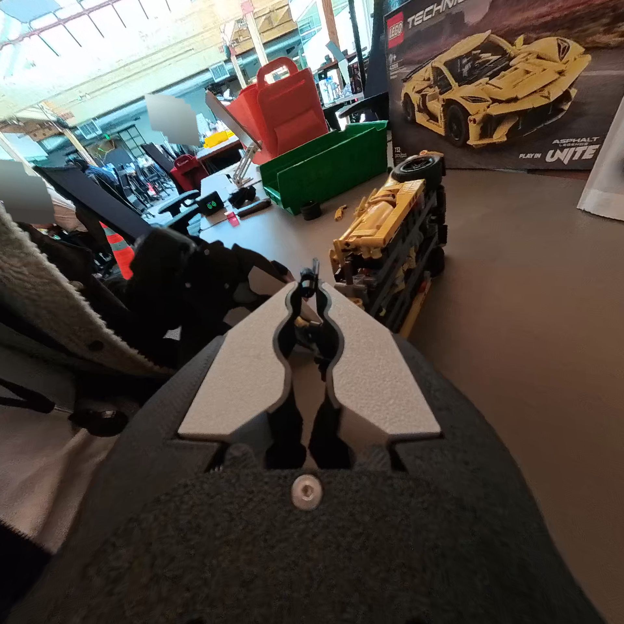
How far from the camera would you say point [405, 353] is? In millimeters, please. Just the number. 87
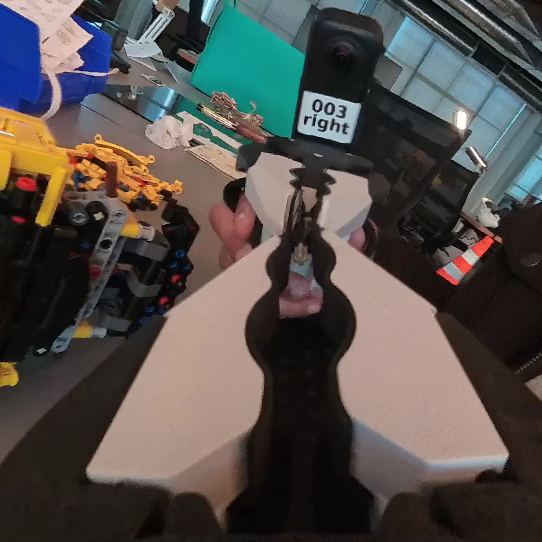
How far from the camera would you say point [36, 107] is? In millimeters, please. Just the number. 512
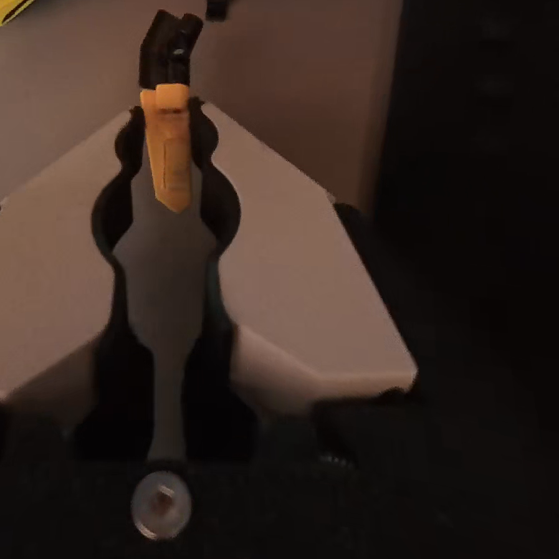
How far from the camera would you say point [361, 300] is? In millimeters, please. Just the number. 83
